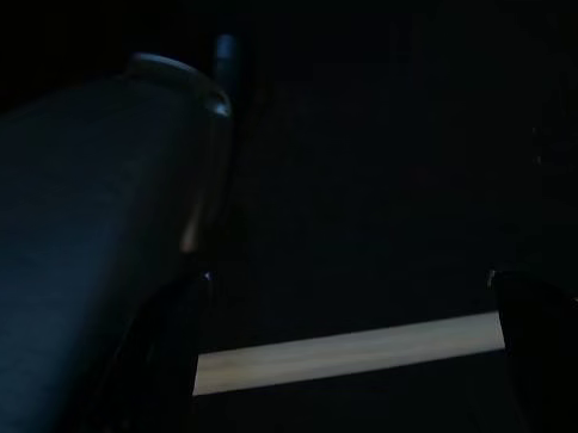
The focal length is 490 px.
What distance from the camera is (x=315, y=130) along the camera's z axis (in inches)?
20.84

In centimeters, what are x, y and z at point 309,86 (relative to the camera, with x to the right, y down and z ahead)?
(2.3, -14.1, 52.1)

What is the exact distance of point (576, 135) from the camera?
55.0cm

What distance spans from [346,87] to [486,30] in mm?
169

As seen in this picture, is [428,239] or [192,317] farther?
[428,239]

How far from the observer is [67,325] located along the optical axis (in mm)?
86

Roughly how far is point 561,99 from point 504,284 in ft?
1.754

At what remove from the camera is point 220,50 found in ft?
1.663

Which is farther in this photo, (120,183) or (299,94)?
(299,94)

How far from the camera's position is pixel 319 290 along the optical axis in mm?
570

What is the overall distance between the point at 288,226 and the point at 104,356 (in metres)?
0.465

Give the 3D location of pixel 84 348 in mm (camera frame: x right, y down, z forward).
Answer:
(-35, 23, 83)

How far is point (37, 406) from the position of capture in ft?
0.250

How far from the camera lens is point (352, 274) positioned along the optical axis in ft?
1.871

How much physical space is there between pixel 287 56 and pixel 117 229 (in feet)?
1.463

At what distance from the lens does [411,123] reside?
535mm

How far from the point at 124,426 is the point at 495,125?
0.560m

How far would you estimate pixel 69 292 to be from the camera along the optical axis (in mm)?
90

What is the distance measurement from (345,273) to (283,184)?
0.432 ft

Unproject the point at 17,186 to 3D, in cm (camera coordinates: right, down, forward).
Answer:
(-5.7, -0.6, 10.3)

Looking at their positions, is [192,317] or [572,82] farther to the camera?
[572,82]
